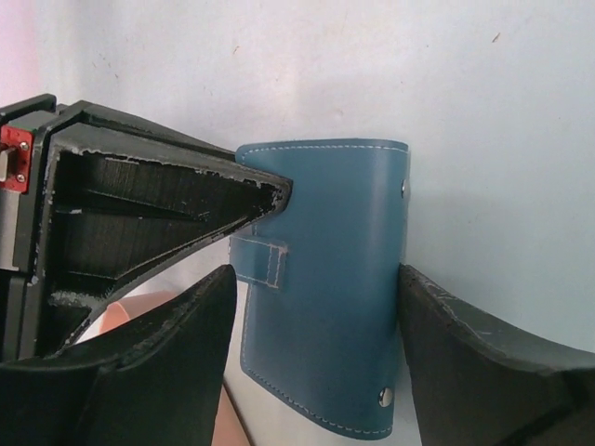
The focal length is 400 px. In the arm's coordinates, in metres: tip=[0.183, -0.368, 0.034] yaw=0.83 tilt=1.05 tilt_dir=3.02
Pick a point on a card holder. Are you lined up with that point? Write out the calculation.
Card holder: at (335, 280)
Spot straight below the gripper: (321, 271)
Gap right in the picture ≈ 0.006 m
Gap up in the picture ≈ -0.002 m
Picture right, in the arm's axes = (cos(yaw), sin(yaw)) = (cos(0.83), sin(0.83)) = (0.675, 0.738)
Picture up, in the arm's axes = (-sin(yaw), cos(yaw)) = (-0.738, 0.675)
Move = gap right · picture right + gap up · picture up = 0.006 · (0.675, 0.738) + (-0.002) · (-0.738, 0.675) = (0.006, 0.003) m
New position = tip + move = (0.183, -0.368) + (0.006, 0.003) = (0.189, -0.365) m
Distance to move = √(0.006² + 0.003²) = 0.007 m
Lined up (within 0.02 m)? 0.007 < 0.02, so yes
